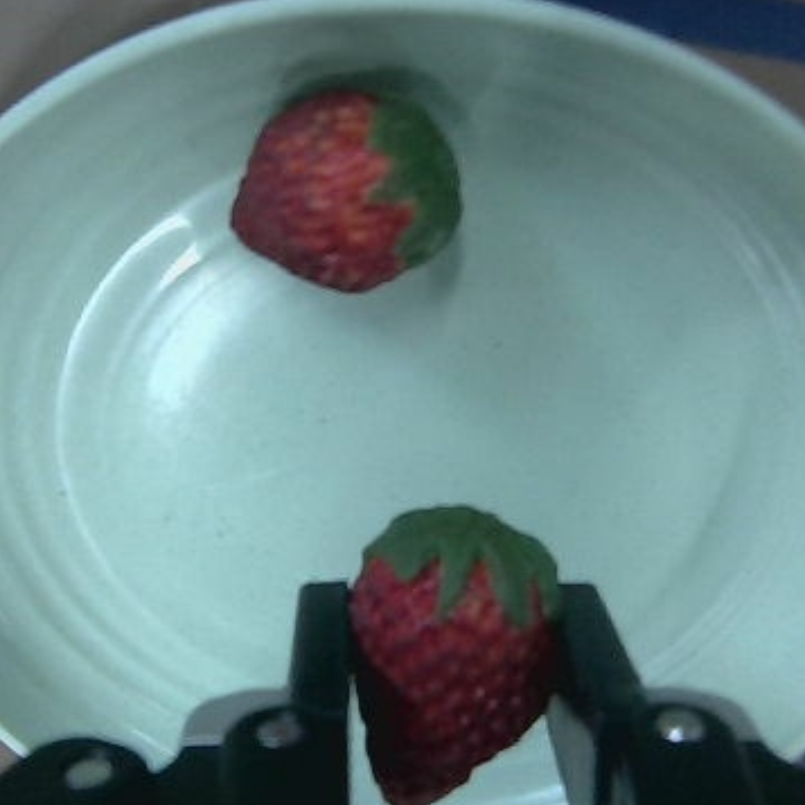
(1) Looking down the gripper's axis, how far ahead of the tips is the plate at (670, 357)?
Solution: ~4.5 centimetres.
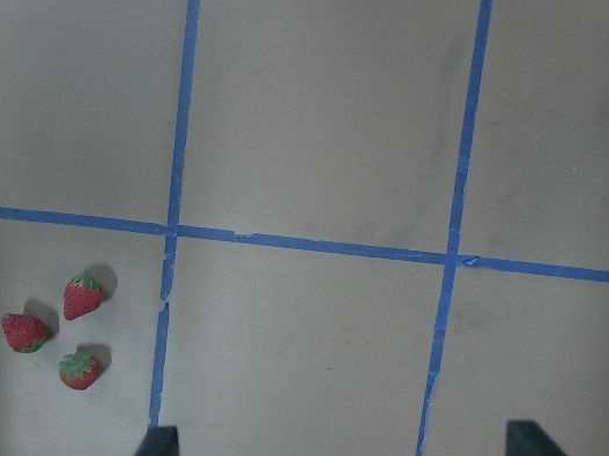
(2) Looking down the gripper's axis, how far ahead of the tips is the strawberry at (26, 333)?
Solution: ~28.2 centimetres.
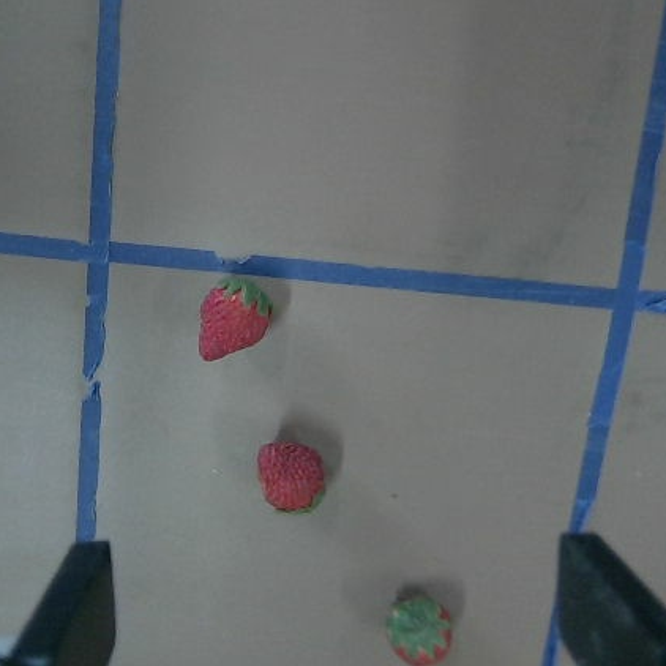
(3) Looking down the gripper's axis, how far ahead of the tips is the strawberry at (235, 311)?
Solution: ~15.8 centimetres.
